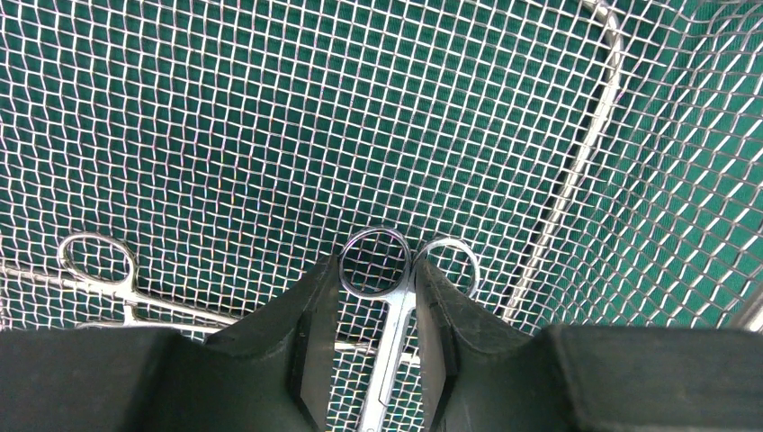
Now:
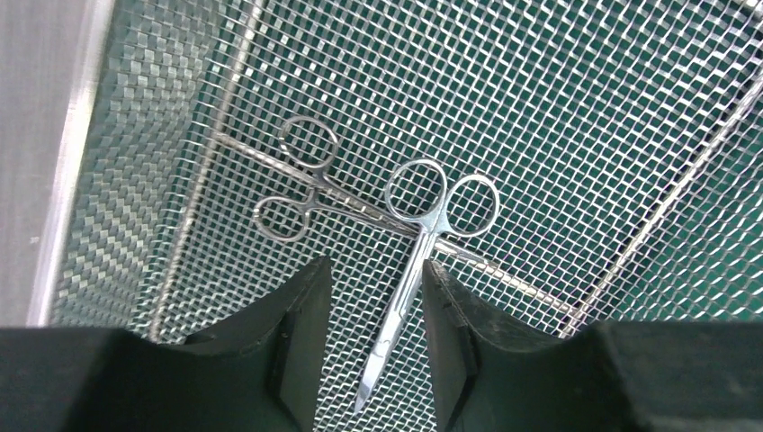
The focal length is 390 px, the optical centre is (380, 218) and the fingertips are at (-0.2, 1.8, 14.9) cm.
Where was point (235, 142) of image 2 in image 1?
[17, 272]
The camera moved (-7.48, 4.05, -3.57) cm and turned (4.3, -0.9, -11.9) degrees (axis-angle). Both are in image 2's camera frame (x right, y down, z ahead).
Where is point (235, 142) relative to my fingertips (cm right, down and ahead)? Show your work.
In image 1: (17, 272)
Lens distortion: small
Corrected for the turn = (17, 272) rotated by (-4.3, 0.9, 11.9) degrees = (20, 226)
Shift in x = 20 - 235 = -215 px
Pixels from centre = 20 - 380 = -360 px
Depth = (focal length * move right - pixels from centre * move ahead) / shift = (390 * (-7.48) - (-360) * (-3.57)) / (-215) = (-2917.2 - 1285.2) / (-215) = -4202.4 / (-215) = 19.5 cm
Right of the camera = (x - centre x) * depth / focal length = (235 - 380) * 19.5 / 390 = -7.2 cm
Down from the camera = (y - centre y) * depth / focal length = (142 - 218) * 19.5 / 390 = -3.8 cm
From the fingertips = (right, down, depth) - fingertips = (-7.2, -3.8, 19.5) - (-0.2, 1.8, 14.9) = (-7.0, -5.6, 4.6) cm
Between the fingers? no
